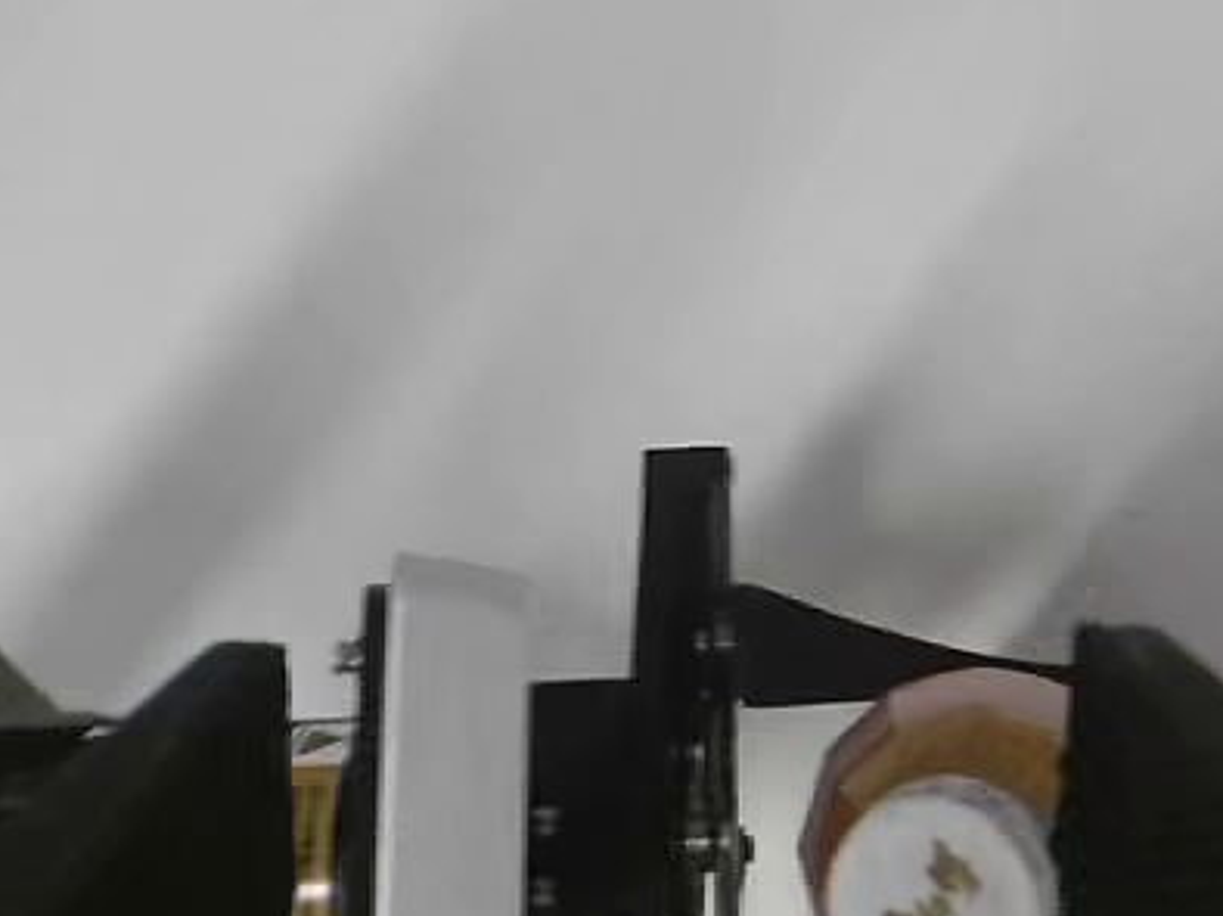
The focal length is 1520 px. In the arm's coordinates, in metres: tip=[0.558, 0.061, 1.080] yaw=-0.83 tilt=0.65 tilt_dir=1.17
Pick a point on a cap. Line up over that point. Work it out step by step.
Cap: at (942, 895)
Spot straight below the gripper: (921, 707)
Offset right in the picture ≈ 0.009 m
Offset up in the picture ≈ -0.023 m
Picture right, in the arm's axes = (cos(yaw), sin(yaw)) = (cos(-0.83), sin(-0.83)) = (0.675, -0.738)
Picture up, in the arm's axes = (-sin(yaw), cos(yaw)) = (0.738, 0.675)
Move = offset right × picture right + offset up × picture up = 0.009 × (0.675, -0.738) + (-0.023) × (0.738, 0.675) = (-0.011, -0.022) m
Goal = tip + move = (0.558, 0.061) + (-0.011, -0.022) = (0.547, 0.039) m
Distance to move = √((-0.011)² + (-0.022)²) = 0.025 m
Lined up before the move (within 0.02 m)? 0.025 ≥ 0.02, so no
